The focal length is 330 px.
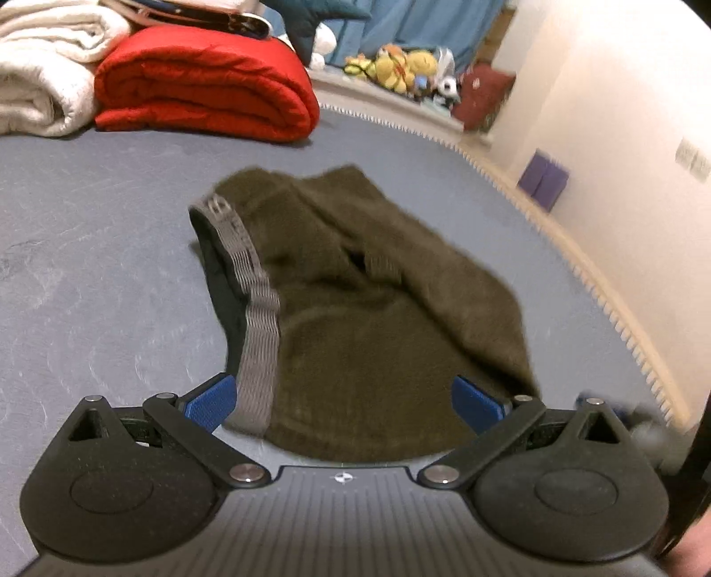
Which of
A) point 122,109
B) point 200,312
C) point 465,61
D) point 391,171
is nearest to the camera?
point 200,312

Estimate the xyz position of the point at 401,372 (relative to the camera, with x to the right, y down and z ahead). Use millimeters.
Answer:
(63, 87, 366)

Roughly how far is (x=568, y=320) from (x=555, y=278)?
183 millimetres

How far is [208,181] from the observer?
54.7 centimetres

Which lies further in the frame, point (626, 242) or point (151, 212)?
point (626, 242)

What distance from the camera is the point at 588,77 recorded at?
1.02 meters

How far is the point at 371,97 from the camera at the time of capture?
1.23 m

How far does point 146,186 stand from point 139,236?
153 millimetres

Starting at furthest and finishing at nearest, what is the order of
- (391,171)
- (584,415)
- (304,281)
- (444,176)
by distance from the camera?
(444,176), (391,171), (304,281), (584,415)

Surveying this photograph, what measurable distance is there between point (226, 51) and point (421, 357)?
724 mm

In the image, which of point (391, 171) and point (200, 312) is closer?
point (200, 312)

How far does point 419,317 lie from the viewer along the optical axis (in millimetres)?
428

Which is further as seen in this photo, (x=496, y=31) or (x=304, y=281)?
(x=496, y=31)

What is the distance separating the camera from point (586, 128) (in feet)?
3.64

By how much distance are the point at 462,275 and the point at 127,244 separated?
513 millimetres

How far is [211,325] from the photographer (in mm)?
340

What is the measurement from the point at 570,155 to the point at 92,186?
179.2cm

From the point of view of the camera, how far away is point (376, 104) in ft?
4.11

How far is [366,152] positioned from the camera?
3.072 ft

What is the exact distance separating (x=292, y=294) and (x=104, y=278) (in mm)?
242

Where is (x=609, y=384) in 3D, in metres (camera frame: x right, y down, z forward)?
(0.554, 0.187, 0.512)

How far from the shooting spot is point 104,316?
0.953 feet

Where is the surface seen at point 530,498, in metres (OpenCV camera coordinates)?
(0.034, 0.038, 0.046)
